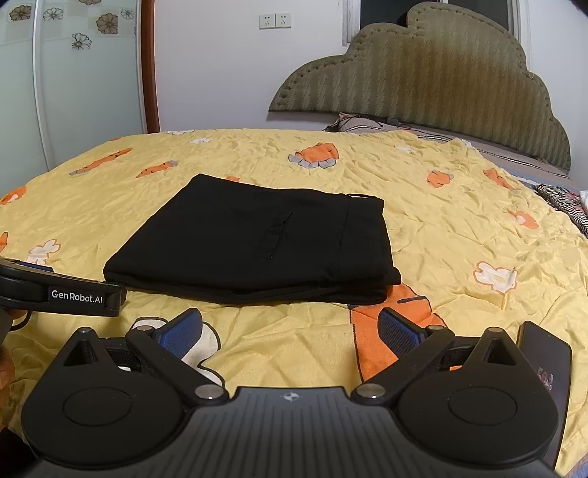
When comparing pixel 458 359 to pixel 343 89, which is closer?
pixel 458 359

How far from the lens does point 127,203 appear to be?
0.38m

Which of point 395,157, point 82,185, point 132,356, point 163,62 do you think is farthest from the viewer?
point 163,62

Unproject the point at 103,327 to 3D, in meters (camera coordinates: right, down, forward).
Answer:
(-0.165, 0.069, 0.190)

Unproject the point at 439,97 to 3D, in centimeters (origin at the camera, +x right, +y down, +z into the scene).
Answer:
(78.7, -80.5, 117.9)

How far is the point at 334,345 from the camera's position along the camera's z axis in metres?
0.19

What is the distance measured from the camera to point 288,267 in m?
0.23

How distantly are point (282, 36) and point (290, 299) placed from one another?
1480 millimetres

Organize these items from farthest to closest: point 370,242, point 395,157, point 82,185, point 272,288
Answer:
point 395,157, point 82,185, point 370,242, point 272,288

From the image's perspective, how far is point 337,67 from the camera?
1187mm

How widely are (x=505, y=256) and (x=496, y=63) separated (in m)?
1.50

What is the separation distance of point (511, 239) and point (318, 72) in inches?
50.19

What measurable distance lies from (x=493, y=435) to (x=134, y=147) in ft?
2.92

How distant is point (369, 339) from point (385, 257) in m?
0.08

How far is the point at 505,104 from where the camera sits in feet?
3.57

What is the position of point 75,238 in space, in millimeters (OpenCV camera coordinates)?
(-303, -11, 295)

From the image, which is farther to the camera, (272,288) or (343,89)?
(343,89)

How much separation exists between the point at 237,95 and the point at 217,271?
1446 mm

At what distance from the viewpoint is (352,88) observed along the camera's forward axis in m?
1.24

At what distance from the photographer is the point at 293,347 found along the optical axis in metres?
0.19

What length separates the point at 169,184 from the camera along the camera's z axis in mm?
437

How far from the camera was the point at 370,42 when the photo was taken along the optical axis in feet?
3.53
